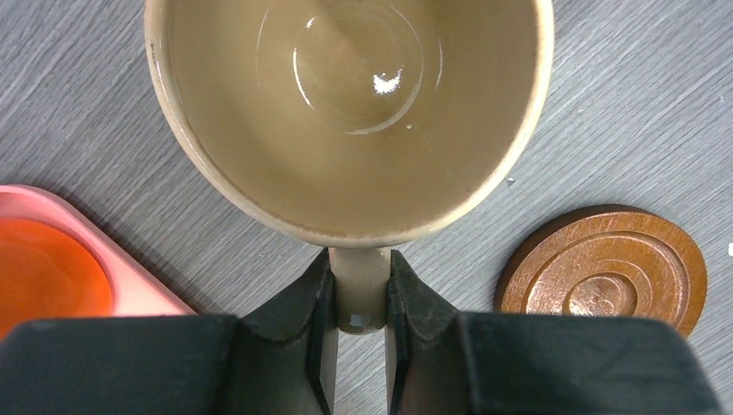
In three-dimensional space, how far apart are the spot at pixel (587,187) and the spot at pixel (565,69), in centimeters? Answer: Roughly 6.0 centimeters in a straight line.
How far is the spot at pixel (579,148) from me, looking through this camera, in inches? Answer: Depth: 7.2 inches.
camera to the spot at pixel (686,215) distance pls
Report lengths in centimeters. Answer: Somewhere near 19.4 centimeters.
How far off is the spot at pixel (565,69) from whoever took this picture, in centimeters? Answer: Roughly 17.0 centimeters.
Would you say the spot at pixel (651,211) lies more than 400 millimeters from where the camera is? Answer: No
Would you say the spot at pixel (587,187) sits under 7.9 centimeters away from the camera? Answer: No
